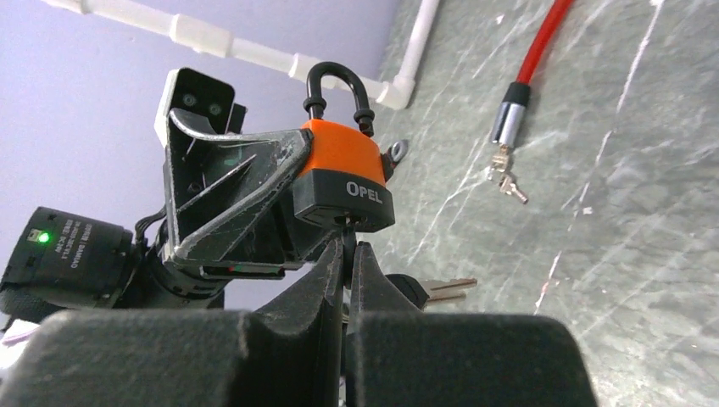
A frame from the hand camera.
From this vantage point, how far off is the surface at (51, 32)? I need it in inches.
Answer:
21.5in, roughly.
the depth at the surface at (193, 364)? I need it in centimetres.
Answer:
Depth: 3.0cm.
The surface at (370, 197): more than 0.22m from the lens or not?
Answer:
no
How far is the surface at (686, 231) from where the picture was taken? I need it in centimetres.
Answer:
Approximately 22.0cm.
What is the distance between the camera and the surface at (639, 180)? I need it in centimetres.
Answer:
It's 25.0cm away.
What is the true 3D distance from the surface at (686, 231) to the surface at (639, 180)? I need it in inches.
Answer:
Just about 1.7in.
